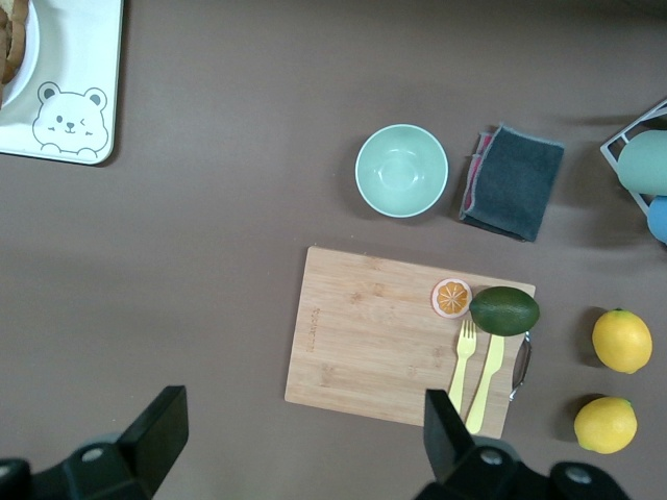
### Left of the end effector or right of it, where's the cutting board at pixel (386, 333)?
right

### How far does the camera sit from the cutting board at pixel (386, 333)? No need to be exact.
584 mm

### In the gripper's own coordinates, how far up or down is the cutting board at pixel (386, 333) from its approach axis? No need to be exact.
107 mm down

